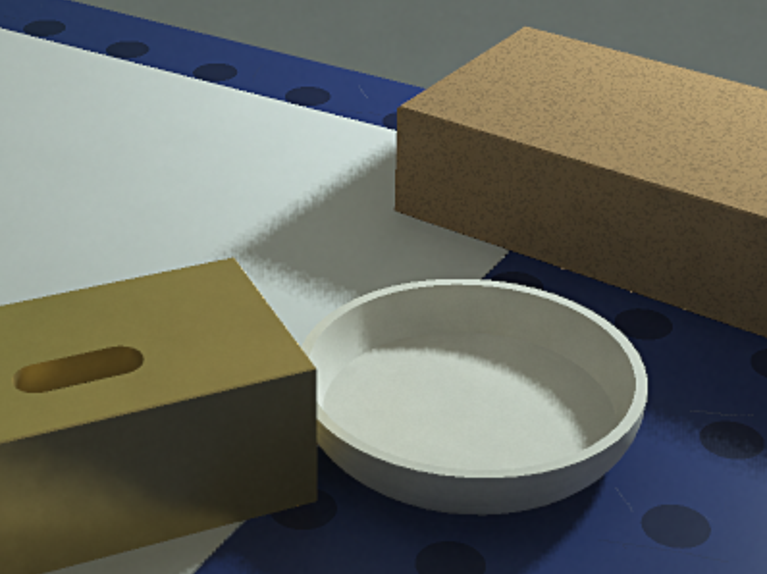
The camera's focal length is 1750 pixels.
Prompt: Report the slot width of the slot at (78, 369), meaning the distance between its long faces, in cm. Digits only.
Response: 1.4

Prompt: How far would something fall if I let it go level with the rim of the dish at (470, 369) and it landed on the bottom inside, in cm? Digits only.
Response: 1.5

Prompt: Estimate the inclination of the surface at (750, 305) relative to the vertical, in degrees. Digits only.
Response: 0

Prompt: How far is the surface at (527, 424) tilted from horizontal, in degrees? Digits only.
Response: 0

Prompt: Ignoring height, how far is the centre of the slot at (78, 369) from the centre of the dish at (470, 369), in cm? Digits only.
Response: 11.6

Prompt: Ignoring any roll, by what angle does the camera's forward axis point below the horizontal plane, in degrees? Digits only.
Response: 31

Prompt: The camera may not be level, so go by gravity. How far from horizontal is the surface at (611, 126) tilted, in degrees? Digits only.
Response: 0

